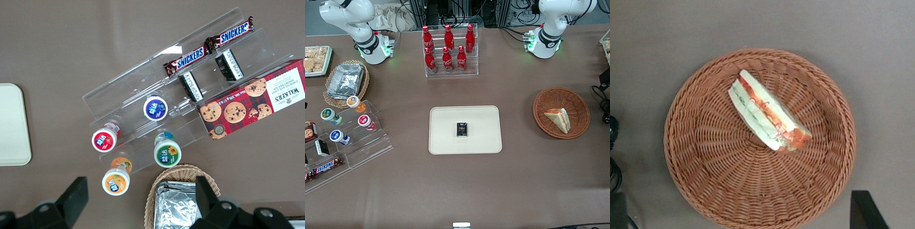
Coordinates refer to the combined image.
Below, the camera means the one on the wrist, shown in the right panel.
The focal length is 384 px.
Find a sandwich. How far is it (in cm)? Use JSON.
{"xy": [768, 113], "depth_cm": 53.2}
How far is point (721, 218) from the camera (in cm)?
60.3
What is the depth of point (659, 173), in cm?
64.7
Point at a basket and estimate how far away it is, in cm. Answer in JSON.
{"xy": [692, 163], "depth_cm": 61.8}
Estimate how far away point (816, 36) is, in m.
0.62
